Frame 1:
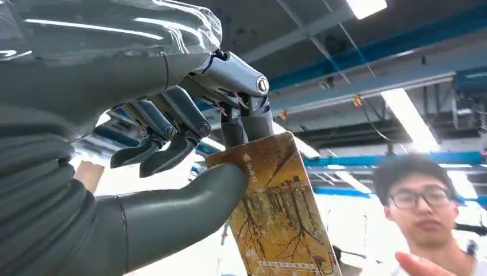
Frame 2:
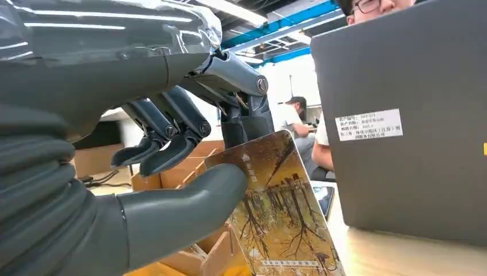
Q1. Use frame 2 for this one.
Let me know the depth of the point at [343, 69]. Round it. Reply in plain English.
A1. The distance between the lens and the point at [343, 69] is 0.3 metres.

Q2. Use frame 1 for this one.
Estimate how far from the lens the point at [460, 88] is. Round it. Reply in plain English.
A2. The depth of the point at [460, 88] is 1.5 metres.

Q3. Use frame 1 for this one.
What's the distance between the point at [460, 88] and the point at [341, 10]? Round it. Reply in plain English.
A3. As the crow flies, the point at [460, 88] to the point at [341, 10] is 1.0 metres.

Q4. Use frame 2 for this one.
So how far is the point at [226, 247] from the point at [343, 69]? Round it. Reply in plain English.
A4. distance from the point at [226, 247] to the point at [343, 69] is roughly 0.2 metres

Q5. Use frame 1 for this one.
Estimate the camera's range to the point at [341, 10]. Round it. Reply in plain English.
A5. As far as I can tell, the point at [341, 10] is 1.9 metres from the camera.

